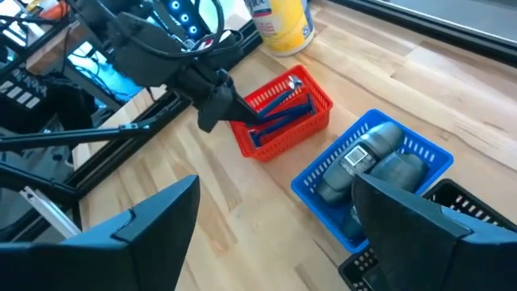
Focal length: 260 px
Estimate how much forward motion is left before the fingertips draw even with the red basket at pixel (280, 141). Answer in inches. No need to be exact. The red basket at pixel (280, 141): 11 in.
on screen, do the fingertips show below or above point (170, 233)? The fingertips appear above point (170, 233) in the 2D image.
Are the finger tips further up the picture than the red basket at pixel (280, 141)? No.
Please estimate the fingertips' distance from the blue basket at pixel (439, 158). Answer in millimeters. The blue basket at pixel (439, 158) is 263 mm away.
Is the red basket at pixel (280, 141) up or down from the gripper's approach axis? To aim directly at the red basket at pixel (280, 141), the end effector must shift, in its own frame, down.
